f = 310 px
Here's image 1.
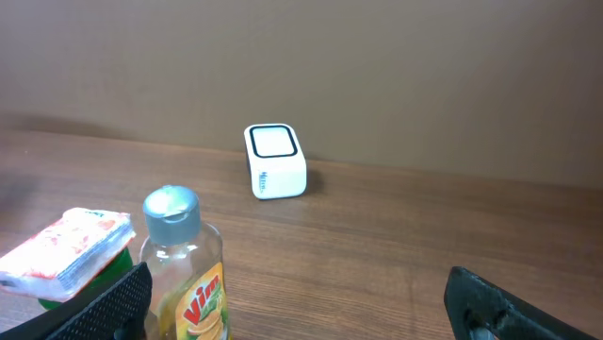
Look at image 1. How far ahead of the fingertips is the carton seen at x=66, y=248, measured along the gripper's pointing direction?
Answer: 3.9 inches
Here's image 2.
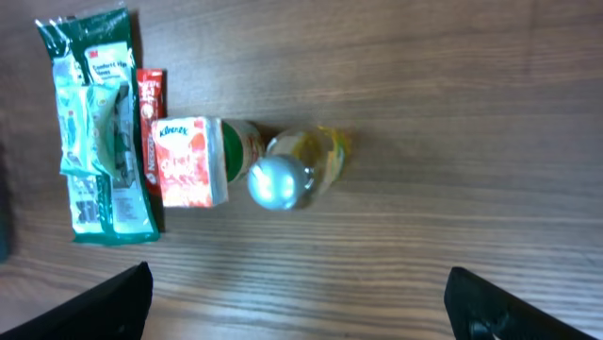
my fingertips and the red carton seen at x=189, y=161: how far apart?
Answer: 7.0 inches
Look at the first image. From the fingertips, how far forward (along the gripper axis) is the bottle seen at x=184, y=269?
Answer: 2.9 inches
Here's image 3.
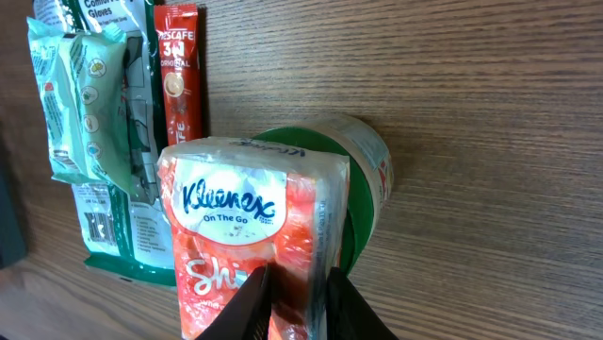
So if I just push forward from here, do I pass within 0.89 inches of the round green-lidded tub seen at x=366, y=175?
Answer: No
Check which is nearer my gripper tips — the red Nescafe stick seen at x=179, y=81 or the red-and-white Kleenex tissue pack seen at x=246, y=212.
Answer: The red-and-white Kleenex tissue pack
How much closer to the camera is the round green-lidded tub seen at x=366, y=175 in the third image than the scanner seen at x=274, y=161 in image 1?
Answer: 14.4 inches
